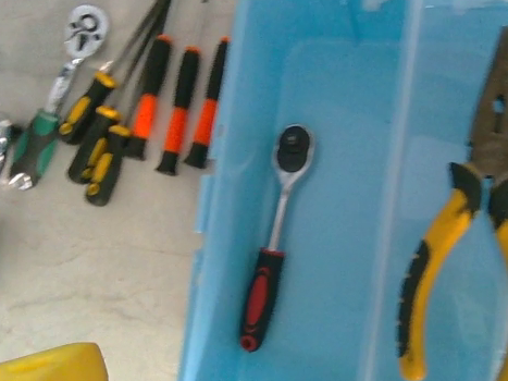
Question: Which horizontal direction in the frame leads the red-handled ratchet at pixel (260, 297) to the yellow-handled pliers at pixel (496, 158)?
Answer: right

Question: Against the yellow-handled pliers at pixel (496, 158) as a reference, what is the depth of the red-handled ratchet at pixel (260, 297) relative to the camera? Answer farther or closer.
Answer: farther

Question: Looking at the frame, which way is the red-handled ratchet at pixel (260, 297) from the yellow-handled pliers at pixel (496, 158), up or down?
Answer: down

